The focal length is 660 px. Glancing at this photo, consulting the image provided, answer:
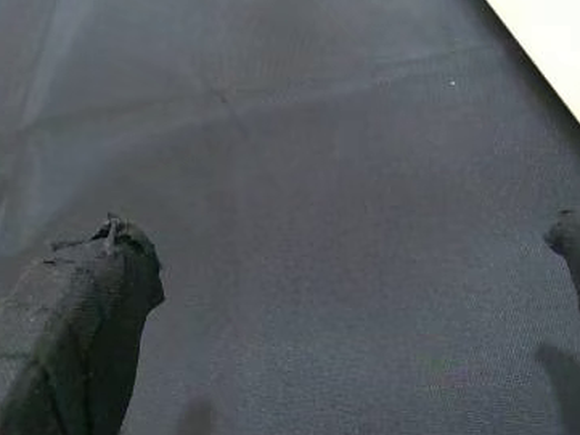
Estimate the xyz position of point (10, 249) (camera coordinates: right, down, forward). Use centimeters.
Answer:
(-8.3, 0.9, 20.1)

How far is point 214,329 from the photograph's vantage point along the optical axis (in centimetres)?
17.2

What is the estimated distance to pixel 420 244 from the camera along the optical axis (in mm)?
176

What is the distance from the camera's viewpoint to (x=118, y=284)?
86 millimetres

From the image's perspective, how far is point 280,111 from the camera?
0.702 ft

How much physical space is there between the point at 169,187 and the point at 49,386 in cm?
14.0

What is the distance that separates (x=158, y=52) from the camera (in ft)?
0.795

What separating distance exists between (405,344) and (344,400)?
0.065ft

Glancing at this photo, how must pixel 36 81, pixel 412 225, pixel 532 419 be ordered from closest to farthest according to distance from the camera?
pixel 532 419
pixel 412 225
pixel 36 81

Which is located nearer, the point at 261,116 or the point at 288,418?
the point at 288,418

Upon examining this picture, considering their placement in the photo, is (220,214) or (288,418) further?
(220,214)

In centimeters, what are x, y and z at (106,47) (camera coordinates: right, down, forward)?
(-7.0, -6.5, 25.0)

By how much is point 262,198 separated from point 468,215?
0.197ft

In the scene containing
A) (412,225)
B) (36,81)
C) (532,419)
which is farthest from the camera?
(36,81)

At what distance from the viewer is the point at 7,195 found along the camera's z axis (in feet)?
0.705

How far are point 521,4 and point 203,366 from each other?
152mm

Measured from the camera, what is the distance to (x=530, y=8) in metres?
0.207

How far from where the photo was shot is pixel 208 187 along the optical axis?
203 millimetres

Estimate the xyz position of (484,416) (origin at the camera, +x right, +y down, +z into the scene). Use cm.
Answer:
(4.3, 4.4, 14.4)

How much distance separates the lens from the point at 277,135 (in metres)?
0.209

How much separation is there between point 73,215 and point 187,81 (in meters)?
0.062

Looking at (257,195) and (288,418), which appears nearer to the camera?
(288,418)

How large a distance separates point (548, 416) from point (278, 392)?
6.1 cm
